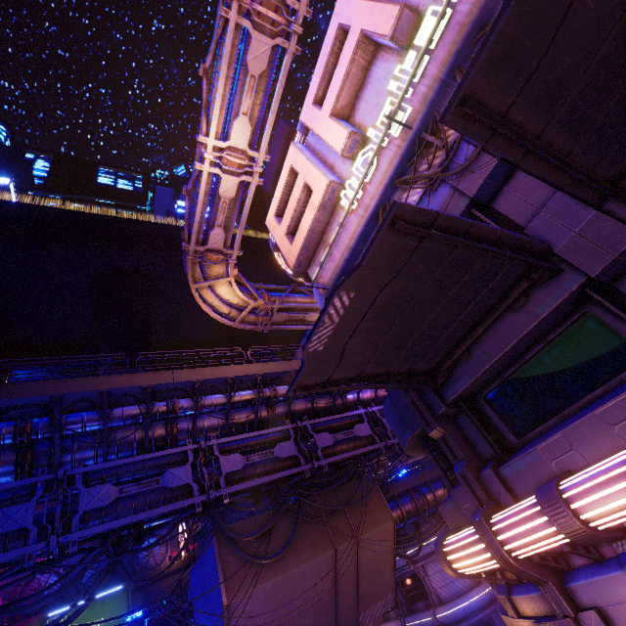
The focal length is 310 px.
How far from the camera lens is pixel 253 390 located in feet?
52.1

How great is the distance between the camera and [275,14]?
35.4 feet

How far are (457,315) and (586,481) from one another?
3.34 meters

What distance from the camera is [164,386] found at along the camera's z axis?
45.1 ft

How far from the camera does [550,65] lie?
11.0ft

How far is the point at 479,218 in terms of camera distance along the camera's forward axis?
25.6ft

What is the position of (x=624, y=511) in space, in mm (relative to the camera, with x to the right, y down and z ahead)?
(4568, 2905, 4590)

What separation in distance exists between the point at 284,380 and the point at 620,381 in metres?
13.7

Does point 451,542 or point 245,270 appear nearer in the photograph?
point 451,542

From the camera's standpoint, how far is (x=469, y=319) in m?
6.82

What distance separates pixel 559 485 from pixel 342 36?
1221cm

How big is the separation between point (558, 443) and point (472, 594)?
31.1 meters

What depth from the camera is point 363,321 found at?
5.39 meters

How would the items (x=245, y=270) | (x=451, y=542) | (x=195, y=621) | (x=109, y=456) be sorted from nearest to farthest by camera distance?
(x=451, y=542) < (x=109, y=456) < (x=195, y=621) < (x=245, y=270)

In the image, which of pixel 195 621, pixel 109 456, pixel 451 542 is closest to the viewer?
pixel 451 542

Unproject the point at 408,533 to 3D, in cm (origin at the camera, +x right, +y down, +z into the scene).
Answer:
(951, 2200, 3122)

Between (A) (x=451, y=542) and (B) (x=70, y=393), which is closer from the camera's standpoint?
(A) (x=451, y=542)

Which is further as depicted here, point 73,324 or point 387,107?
point 73,324

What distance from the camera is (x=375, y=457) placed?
19.4 meters

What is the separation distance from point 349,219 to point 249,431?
1204 centimetres

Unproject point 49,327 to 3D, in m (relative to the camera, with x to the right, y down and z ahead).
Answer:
(-53.82, 2.90, 63.91)

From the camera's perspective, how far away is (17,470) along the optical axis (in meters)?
11.3

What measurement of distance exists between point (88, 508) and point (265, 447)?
7.31 m
